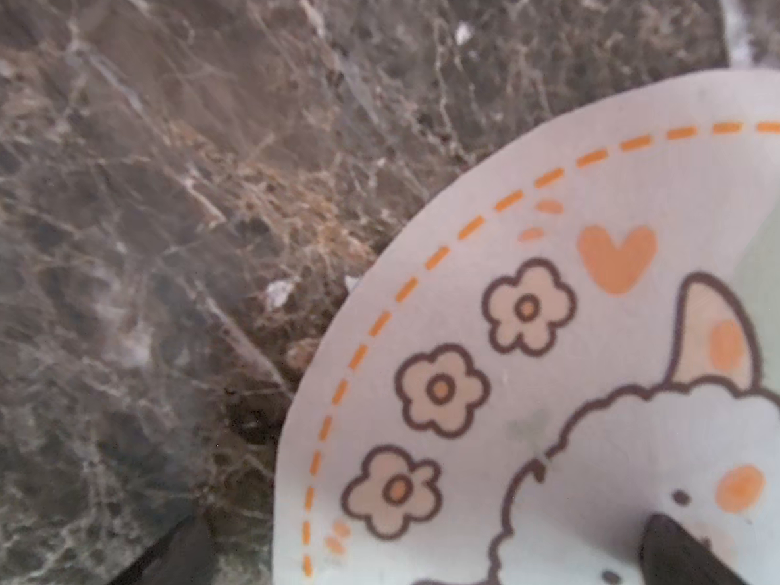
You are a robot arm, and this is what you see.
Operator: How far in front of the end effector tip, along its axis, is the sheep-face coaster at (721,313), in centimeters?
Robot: 0.7cm
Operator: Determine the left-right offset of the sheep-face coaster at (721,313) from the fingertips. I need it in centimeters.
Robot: 5.3cm to the right
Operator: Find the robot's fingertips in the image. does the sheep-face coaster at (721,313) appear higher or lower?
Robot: higher
